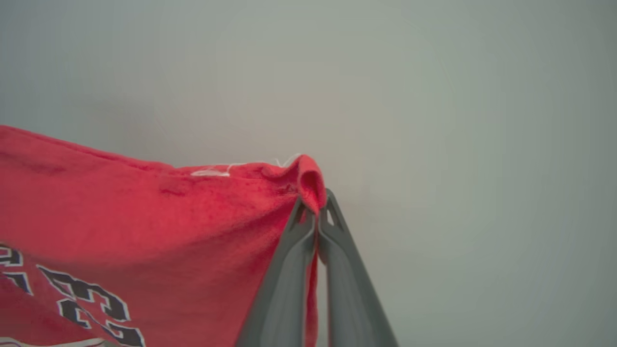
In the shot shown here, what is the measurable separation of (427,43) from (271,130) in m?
0.21

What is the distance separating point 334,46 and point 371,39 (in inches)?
1.66

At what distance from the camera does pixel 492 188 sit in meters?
0.29

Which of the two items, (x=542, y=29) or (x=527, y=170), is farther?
(x=527, y=170)

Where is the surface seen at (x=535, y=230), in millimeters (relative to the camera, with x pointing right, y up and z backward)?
(299, -74, -298)

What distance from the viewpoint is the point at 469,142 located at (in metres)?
0.28

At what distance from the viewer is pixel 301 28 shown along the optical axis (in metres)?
0.27

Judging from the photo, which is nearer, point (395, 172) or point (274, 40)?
point (274, 40)

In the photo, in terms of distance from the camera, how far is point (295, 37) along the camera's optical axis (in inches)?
10.66

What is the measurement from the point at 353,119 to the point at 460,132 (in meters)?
0.12

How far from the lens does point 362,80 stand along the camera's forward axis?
27.8cm

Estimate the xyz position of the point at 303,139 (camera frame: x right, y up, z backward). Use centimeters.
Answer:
(-0.5, 4.5, -32.0)

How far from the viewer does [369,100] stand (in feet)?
0.93

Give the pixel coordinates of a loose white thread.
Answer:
[212, 172]

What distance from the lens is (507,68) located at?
0.24 m

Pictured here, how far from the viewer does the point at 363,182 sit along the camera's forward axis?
33.7 centimetres

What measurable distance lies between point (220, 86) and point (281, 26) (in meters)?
0.11
